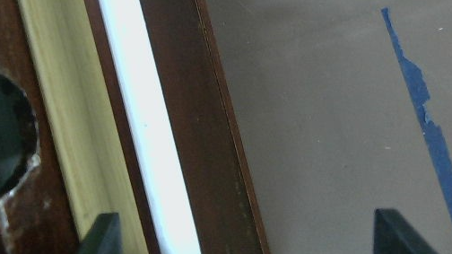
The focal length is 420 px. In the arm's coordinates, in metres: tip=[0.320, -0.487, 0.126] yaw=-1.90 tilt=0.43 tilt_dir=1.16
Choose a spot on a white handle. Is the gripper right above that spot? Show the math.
White handle: at (132, 80)
Spot straight below the gripper: (313, 142)
Error right in the image: about -0.022 m
Error up in the image: about 0.058 m
Image right, in the arm's axes = (cos(yaw), sin(yaw)) = (cos(-1.90), sin(-1.90)) = (-0.323, -0.946)
Image up, in the arm's axes = (-sin(yaw), cos(yaw)) = (0.946, -0.323)
Move = error right * image right + error up * image up = -0.022 * (-0.323, -0.946) + 0.058 * (0.946, -0.323) = (0.062, 0.002) m
New position = tip + move = (0.320, -0.487) + (0.062, 0.002) = (0.382, -0.485) m
Length of the move = sqrt(0.062^2 + 0.002^2) = 0.062 m
Lined up (within 0.02 m)? 0.062 >= 0.02, so no
